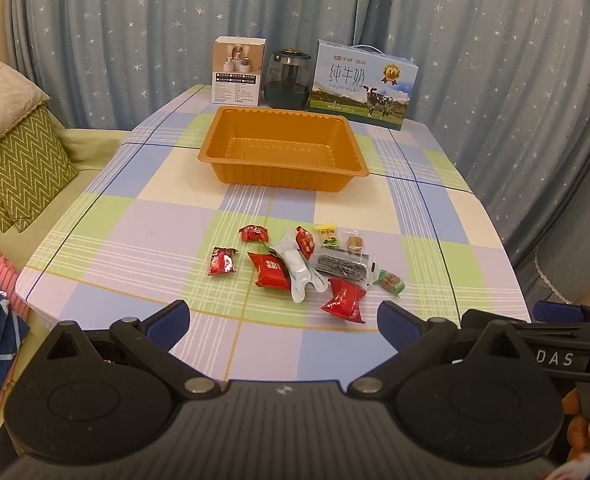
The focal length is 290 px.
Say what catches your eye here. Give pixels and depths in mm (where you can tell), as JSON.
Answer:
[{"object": "dark clear-wrapped bar", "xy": [343, 267]}, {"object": "white box", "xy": [238, 72], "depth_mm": 669}, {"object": "yellow packet", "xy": [327, 236], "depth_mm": 415}, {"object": "white pouch", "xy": [301, 272], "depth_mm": 338}, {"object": "empty orange tray", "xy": [280, 178], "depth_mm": 469}, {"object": "brown biscuit", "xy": [355, 244], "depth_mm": 410}]

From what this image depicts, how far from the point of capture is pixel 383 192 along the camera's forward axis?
0.53 m

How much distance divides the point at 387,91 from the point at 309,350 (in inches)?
27.39

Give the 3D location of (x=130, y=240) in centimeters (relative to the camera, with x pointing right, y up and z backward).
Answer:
(-23.7, -0.2, -36.6)

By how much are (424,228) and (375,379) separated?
468 mm

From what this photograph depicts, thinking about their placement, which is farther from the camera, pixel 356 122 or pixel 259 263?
pixel 356 122

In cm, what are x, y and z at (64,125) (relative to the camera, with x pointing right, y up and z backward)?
(-111.7, 55.0, -97.2)

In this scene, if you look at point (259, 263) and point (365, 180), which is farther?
point (365, 180)

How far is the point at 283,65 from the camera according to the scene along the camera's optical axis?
65.3cm

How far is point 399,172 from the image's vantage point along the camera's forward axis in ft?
1.94

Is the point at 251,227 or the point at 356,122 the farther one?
the point at 356,122

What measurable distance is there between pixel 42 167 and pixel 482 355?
4.147 feet

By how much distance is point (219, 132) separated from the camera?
503mm

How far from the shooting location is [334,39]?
0.71 metres

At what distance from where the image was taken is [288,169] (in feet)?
1.43

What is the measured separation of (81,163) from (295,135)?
102.1cm

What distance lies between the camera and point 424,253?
1.417 feet

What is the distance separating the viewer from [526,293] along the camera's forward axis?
1.19 m
